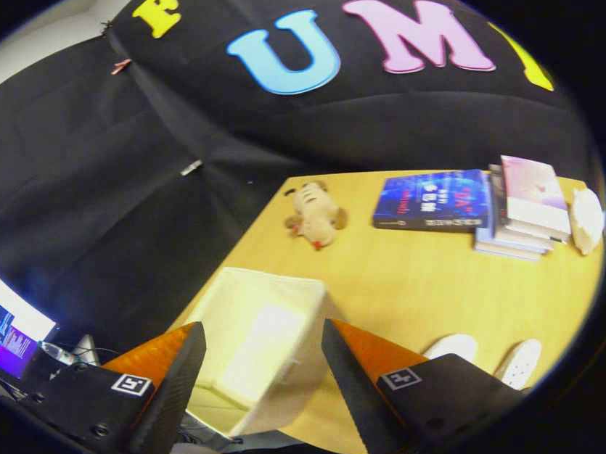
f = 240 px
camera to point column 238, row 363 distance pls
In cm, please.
approx. 38.3 centimetres

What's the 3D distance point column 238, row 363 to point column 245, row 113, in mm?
approx. 927 millimetres

